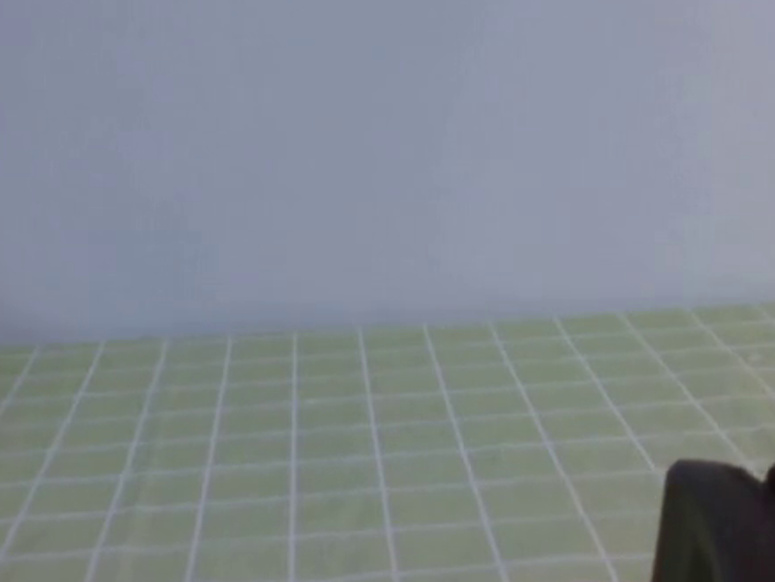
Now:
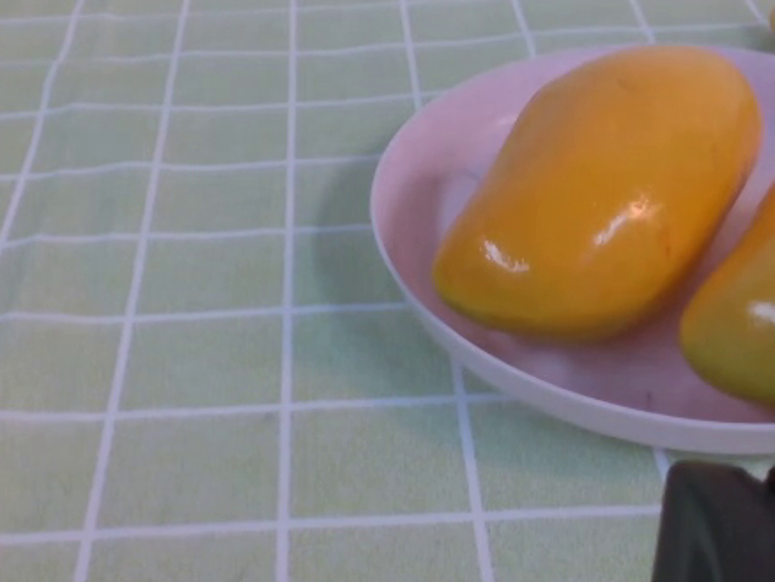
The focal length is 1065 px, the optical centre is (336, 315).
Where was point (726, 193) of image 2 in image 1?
out of view
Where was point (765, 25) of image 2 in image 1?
hidden
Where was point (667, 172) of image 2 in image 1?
out of view
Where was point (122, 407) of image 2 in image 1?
out of view
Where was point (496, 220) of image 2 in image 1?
out of view
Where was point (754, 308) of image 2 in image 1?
out of view
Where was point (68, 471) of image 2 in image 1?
out of view
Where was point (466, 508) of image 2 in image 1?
out of view
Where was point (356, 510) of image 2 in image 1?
out of view
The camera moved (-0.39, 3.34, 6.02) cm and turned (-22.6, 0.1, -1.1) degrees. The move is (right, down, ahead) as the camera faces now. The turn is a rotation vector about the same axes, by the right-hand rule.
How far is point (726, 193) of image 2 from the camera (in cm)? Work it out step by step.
Same point in image 1: out of view, so can't triangulate
Estimated depth ≈ 29.5 cm
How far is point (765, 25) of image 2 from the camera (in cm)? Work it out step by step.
Same point in image 1: hidden, so can't triangulate
Estimated depth ≈ 44.4 cm
